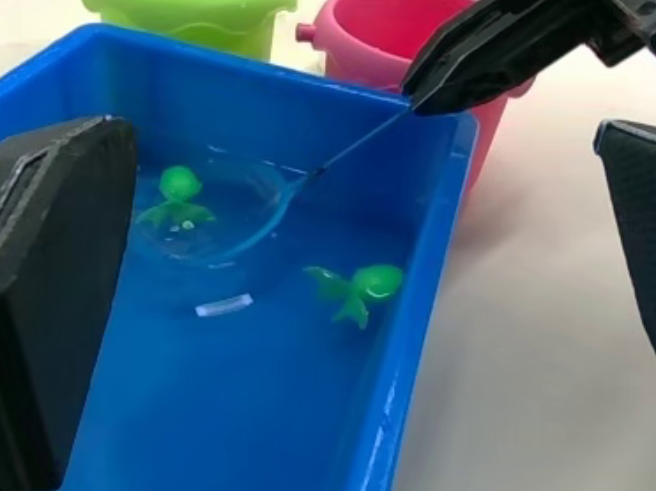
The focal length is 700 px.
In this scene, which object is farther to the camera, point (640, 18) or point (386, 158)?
point (386, 158)

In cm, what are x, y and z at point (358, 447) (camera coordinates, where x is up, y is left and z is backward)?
(-4.7, -0.7, -16.8)

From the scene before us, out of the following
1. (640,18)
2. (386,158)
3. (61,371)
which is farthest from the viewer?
(386,158)

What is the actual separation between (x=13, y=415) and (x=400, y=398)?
0.13 meters

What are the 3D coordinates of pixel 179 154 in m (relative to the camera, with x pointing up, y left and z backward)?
(0.044, 0.072, -0.332)

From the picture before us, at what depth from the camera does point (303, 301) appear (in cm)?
28.0

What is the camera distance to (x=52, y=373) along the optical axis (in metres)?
0.07

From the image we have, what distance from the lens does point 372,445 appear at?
6.59 inches

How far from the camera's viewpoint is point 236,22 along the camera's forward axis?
1.077 ft

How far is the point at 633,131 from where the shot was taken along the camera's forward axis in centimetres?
8.8

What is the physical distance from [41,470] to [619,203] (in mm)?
77

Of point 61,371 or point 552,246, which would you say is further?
point 552,246

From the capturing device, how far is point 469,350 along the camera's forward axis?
0.28 meters

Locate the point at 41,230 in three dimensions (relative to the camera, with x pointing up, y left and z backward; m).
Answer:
(0.001, 0.026, -0.063)

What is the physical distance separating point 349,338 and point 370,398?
0.09m

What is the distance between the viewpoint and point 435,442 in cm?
25.0

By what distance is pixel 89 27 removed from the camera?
31.2 centimetres

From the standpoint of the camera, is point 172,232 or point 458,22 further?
point 172,232

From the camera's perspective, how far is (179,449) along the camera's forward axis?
22.7 cm

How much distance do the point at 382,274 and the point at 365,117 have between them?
65 millimetres

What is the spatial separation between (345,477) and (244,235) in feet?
0.53

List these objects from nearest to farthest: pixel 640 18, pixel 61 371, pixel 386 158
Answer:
pixel 61 371, pixel 640 18, pixel 386 158
